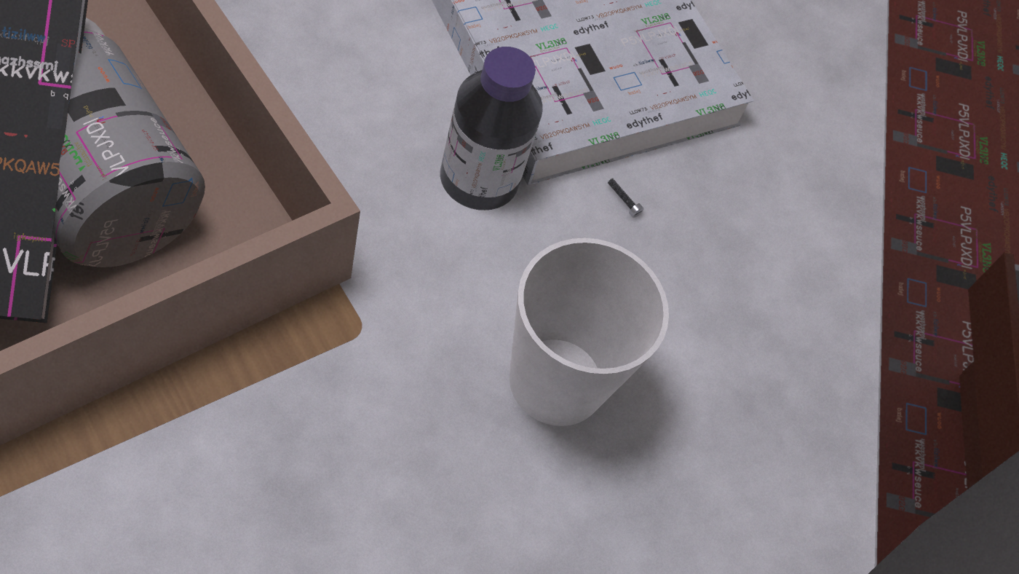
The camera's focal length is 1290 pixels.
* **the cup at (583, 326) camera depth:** 76.3 cm
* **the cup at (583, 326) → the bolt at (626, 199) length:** 11.3 cm
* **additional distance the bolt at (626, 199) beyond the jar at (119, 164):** 15.2 cm
